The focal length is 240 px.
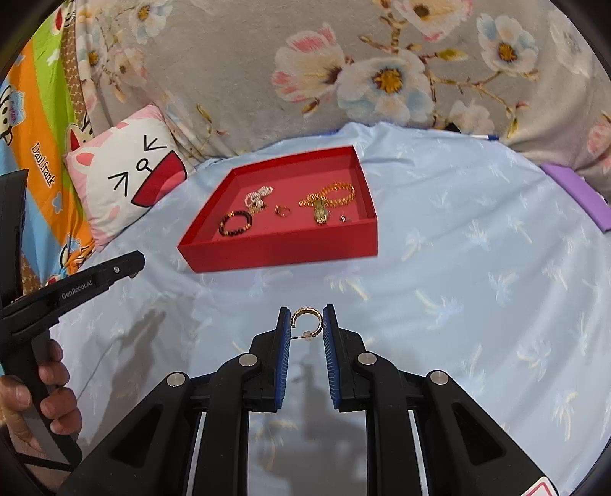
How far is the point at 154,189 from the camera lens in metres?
0.520

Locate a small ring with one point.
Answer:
(283, 211)

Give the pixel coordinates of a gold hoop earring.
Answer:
(306, 319)

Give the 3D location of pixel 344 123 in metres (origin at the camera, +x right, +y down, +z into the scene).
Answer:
(0.093, -0.328, 0.512)

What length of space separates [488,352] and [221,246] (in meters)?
0.292

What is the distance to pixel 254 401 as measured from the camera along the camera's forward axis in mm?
62

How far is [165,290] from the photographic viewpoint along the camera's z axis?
28.7 centimetres

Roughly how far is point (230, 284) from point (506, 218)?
1.266ft

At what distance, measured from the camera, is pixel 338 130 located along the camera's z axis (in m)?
0.530

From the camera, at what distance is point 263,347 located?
0.087 metres

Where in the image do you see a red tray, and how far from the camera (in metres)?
(283,254), 0.262 metres

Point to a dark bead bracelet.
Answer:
(236, 223)

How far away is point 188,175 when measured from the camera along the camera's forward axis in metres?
0.589

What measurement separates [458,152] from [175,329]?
54.1 cm

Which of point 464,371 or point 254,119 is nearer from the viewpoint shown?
point 464,371

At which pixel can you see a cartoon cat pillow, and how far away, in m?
(126, 183), 0.462 m

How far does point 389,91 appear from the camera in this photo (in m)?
0.410

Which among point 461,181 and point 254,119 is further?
point 254,119

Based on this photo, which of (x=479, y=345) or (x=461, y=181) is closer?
(x=479, y=345)

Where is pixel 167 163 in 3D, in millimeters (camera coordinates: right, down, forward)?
(-386, -258, 532)

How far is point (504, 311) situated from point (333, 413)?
183 millimetres

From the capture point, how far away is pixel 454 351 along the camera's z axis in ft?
0.516
